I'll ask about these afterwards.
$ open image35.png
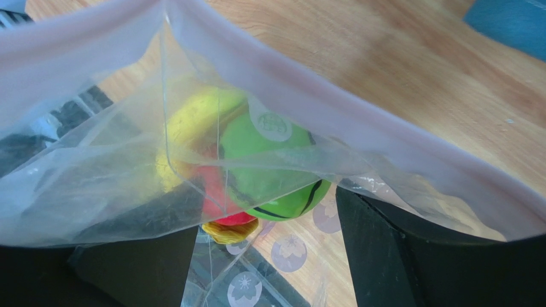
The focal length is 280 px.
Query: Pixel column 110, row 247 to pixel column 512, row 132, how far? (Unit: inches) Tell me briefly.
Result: 9.8 in
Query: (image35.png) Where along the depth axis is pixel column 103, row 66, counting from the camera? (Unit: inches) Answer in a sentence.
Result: The camera is 12.8 in from pixel column 103, row 66.
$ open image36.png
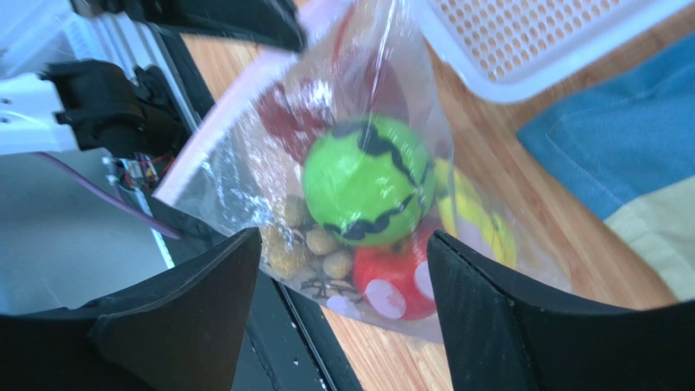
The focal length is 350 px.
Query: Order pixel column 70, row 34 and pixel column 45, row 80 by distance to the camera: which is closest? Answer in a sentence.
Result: Pixel column 45, row 80 is closer to the camera.
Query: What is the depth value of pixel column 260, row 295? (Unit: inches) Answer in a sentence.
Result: That's 17.2 in.
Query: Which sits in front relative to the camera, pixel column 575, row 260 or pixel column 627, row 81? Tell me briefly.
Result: pixel column 627, row 81
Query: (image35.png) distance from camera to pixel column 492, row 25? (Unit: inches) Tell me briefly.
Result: About 5.5 in from the camera.
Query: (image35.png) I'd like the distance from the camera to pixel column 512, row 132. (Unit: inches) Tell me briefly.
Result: Maybe 7.6 in.
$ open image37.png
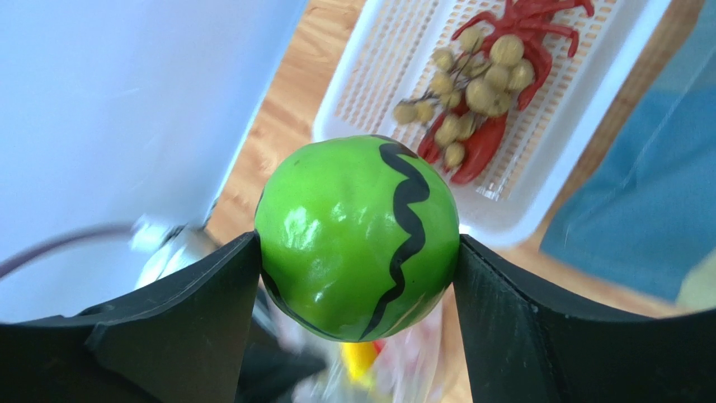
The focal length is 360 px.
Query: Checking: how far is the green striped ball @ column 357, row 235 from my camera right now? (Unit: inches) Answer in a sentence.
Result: The camera is 4.3 in from the green striped ball @ column 357, row 235.
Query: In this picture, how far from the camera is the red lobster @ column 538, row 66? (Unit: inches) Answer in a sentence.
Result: It's roughly 14.7 in from the lens.
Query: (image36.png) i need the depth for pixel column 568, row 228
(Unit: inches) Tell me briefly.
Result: Approximately 13.9 in.
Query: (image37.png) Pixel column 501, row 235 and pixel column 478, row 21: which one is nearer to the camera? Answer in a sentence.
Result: The closer one is pixel column 501, row 235.
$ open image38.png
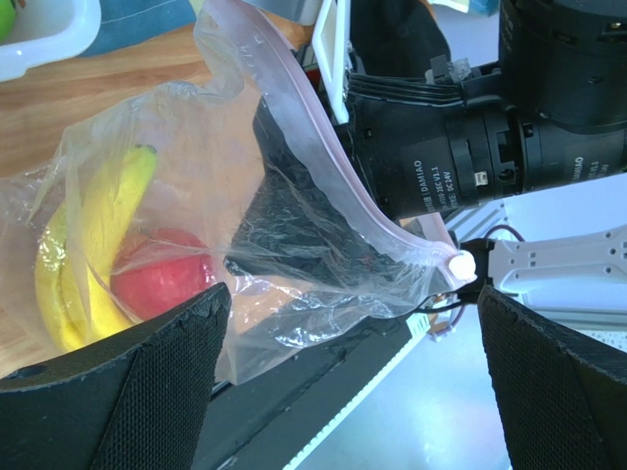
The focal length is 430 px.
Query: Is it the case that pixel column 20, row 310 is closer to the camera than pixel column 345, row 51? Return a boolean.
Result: false
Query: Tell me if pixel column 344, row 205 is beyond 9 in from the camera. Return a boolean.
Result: false
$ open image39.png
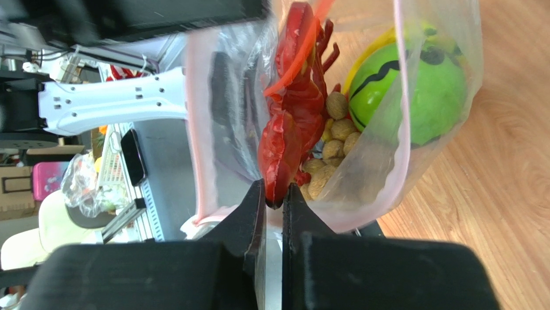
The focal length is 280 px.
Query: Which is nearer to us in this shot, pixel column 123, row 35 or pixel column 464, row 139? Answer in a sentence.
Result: Pixel column 123, row 35 is closest.
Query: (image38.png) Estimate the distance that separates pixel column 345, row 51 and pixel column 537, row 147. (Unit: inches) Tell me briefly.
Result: 3.1 in or so.
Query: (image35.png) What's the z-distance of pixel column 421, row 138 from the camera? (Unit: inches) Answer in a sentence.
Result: The depth is 8.6 in.
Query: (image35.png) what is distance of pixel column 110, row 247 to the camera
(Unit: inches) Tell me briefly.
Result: Roughly 2.4 in.
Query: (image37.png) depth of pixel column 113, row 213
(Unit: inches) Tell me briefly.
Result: 23.5 in, roughly.
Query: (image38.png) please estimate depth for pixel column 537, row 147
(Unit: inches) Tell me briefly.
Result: Estimated at 5.9 in.
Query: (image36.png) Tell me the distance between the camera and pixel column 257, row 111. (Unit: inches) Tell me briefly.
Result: 7.3 in from the camera.
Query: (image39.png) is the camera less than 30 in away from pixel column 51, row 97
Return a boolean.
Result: true
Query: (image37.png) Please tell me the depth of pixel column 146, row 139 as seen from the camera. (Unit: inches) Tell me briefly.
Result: Approximately 22.4 in.
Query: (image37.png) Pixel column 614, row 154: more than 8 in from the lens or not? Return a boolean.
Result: true
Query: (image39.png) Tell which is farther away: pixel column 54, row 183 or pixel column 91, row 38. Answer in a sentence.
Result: Pixel column 54, row 183 is the more distant one.
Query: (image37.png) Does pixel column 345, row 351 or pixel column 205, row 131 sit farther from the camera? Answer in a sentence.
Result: It would be pixel column 205, row 131.
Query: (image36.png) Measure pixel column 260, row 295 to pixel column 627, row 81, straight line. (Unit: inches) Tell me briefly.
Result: Around 16.6 in.
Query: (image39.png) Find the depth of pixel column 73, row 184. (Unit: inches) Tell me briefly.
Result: Somewhere near 46.7 in.
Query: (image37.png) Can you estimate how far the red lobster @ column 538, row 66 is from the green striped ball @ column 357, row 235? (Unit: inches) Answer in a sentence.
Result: The distance is about 14.2 in.
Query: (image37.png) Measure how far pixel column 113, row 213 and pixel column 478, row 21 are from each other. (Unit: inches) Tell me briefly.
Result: Roughly 24.4 in.
